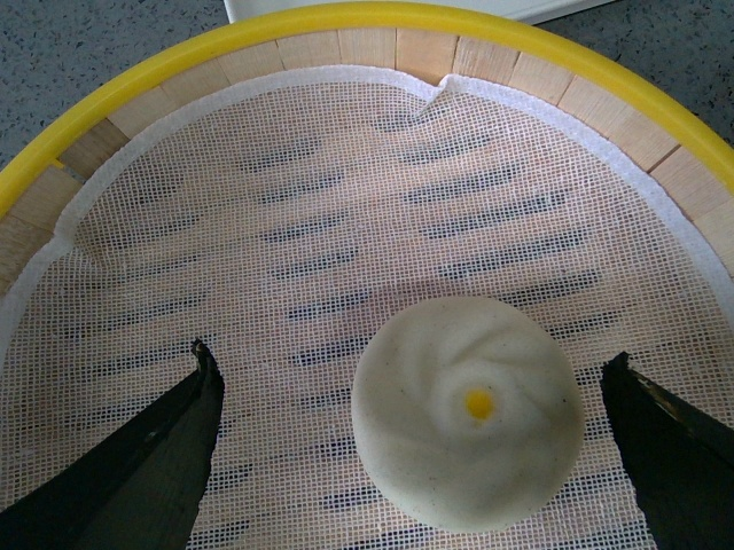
Q1. Along the viewing direction, how far away is the cream-white bun at pixel [469, 414]?
A1. 9.6 cm.

Q2. how about the spot at [333, 285], is it farther than 30 cm from the camera
Return a boolean.
A2. False

Q3. Going by depth from the camera, is the spot at [673, 24] the nearer one relative to the spot at [149, 221]? Return a boolean.
A3. False

Q4. Relative to the camera, is the spot at [673, 455] farther off than the spot at [318, 221]? Return a boolean.
A4. False

Q5. Can you tell me whether the spot at [632, 435] or the spot at [436, 142] is closer to the camera?
A5. The spot at [632, 435].

Q6. Could you work out the distance between the cream-white bun at pixel [469, 414] and the spot at [632, 435]?
A6. 3.1 cm.

Q7. I need the actual distance from the spot at [673, 24] to the spot at [318, 221], not the on-screen one.
A7. 16.7 cm.

Q8. Next, the distance between the spot at [436, 142] and the spot at [673, 455].
A8. 10.9 cm.

